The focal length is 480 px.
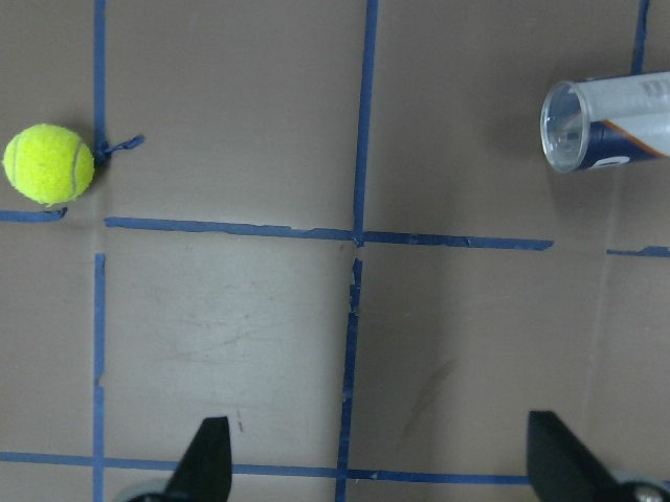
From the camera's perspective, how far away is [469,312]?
45.4 cm

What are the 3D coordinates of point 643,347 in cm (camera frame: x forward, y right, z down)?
(48.6, 30.6, 9.8)

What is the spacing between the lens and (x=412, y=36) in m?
0.40

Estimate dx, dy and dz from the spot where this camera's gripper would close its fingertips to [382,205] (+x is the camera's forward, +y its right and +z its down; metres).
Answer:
(0.263, 0.026, -0.098)

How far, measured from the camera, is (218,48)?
0.38 metres

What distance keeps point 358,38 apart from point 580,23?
19.5cm

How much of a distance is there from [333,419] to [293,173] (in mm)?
233

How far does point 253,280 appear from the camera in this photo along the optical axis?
1.384 ft

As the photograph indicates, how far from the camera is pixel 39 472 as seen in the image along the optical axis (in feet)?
1.41

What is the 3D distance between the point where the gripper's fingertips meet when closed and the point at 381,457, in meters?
0.34

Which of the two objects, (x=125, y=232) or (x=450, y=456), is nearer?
(x=125, y=232)

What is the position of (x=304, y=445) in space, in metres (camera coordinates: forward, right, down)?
(0.457, -0.033, 0.184)

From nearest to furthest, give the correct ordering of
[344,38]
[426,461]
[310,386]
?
[344,38] < [310,386] < [426,461]

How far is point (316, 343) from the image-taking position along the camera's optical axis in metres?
0.44

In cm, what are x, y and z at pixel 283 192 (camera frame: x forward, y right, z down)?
(41.0, -4.8, -4.8)

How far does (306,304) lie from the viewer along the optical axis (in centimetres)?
43.2

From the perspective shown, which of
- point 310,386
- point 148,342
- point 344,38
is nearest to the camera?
point 344,38

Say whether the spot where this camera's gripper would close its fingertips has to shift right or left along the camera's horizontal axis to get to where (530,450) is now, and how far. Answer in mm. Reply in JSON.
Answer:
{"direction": "right", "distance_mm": 45}

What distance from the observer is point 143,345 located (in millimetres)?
420

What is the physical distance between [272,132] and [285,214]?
0.07 m

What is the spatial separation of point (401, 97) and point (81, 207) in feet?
0.91

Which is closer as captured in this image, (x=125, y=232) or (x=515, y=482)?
(x=125, y=232)

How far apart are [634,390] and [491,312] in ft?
0.61

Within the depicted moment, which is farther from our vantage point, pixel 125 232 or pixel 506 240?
pixel 506 240

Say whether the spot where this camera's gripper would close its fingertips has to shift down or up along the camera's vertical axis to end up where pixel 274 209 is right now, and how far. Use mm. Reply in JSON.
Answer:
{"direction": "up", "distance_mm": 93}

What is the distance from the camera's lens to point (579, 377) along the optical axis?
483mm

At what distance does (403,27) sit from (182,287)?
0.936 feet
